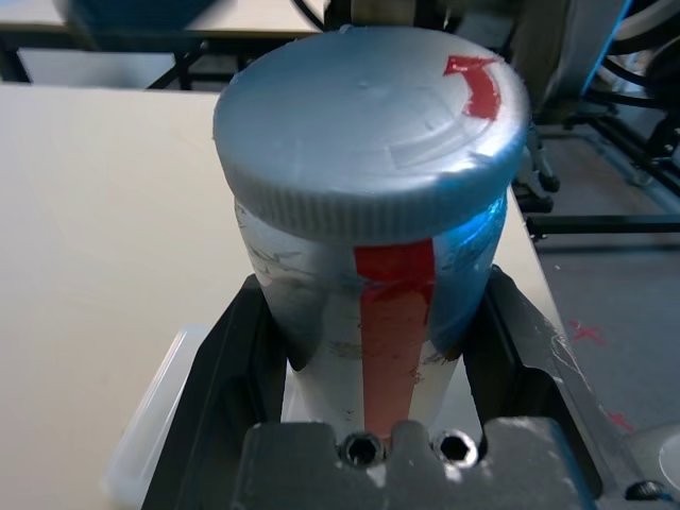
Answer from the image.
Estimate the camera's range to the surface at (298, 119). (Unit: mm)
65 mm
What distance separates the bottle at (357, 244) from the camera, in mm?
62 mm
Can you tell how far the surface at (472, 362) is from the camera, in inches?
3.9 in
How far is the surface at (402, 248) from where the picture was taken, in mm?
63 mm
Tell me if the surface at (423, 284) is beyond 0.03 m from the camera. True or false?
true
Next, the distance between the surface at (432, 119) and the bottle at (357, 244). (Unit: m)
0.022 m
